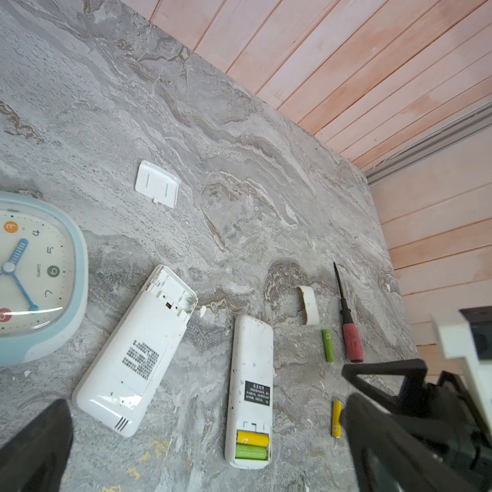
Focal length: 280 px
| the white casing at (112, 393) est. width | 54 mm |
| foreground pick, the yellow battery at (246, 438) vs the red-handled screwdriver at (353, 344) | the yellow battery |
